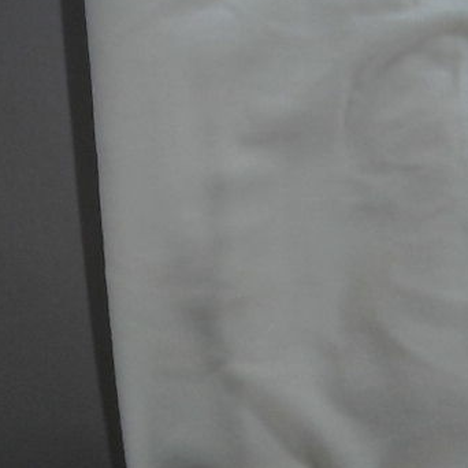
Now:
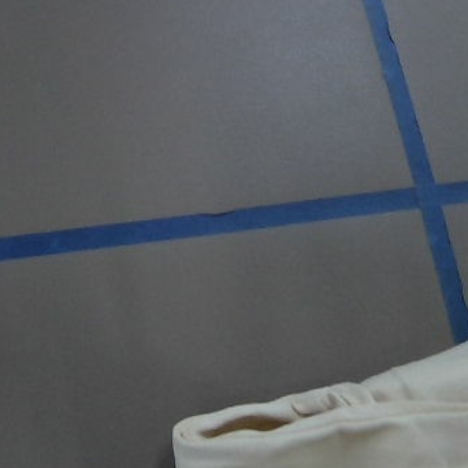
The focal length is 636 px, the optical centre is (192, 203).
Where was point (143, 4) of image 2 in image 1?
out of view
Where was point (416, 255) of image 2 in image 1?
out of view
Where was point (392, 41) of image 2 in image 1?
out of view
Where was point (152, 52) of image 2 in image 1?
out of view
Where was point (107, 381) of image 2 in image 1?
out of view
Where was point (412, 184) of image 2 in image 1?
out of view
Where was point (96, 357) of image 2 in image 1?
out of view
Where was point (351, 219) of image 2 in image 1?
out of view
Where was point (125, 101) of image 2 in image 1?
out of view
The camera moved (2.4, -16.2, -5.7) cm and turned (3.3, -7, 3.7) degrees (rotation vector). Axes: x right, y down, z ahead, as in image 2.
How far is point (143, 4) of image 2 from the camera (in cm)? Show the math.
Same point in image 1: out of view, so can't triangulate
Depth by eye ~ 30.7 cm
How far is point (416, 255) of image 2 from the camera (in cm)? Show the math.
Same point in image 1: out of view, so can't triangulate
Depth by eye ~ 27.8 cm
